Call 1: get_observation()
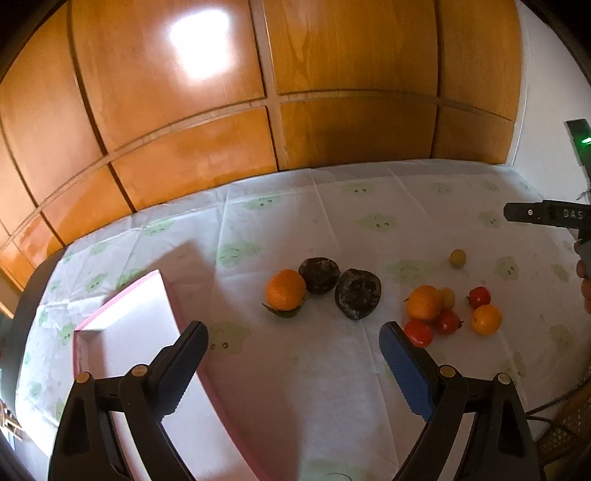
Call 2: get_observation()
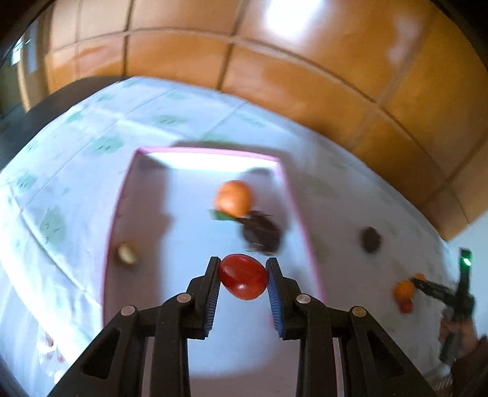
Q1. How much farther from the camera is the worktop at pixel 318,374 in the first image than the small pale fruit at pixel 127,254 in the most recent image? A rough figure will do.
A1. 5 cm.

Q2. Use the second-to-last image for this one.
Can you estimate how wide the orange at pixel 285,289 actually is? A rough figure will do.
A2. 4 cm.

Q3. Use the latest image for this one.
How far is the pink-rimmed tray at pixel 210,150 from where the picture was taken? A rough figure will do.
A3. 23 cm.

